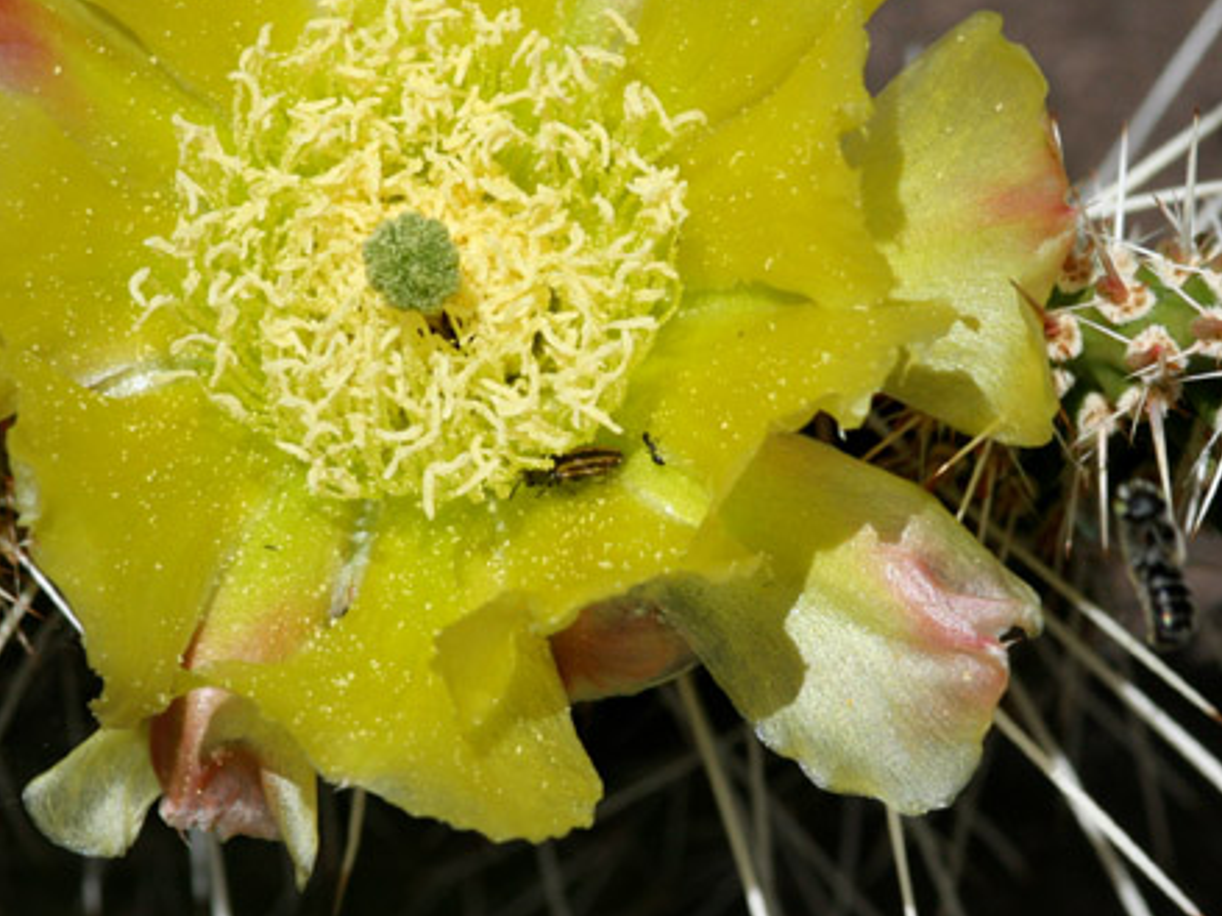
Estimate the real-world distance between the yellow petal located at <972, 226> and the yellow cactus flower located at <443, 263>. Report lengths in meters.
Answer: 0.031 meters.
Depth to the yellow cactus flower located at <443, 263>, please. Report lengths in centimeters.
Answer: 16.9 centimeters.
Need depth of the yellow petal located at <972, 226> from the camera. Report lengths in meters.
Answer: 0.154 meters.
